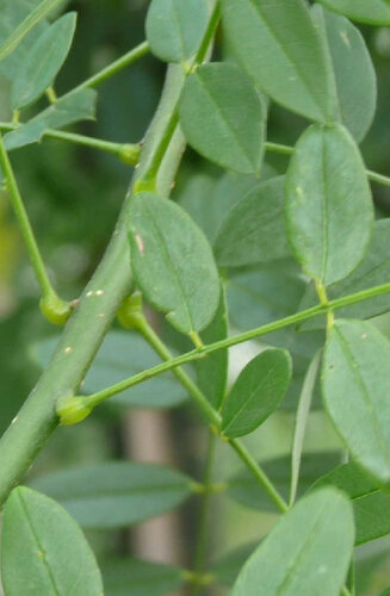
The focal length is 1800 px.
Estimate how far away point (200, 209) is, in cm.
33.3
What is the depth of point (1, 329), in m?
0.45
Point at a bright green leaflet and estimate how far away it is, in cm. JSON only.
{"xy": [116, 492], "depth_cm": 34.2}
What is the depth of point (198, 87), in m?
0.23
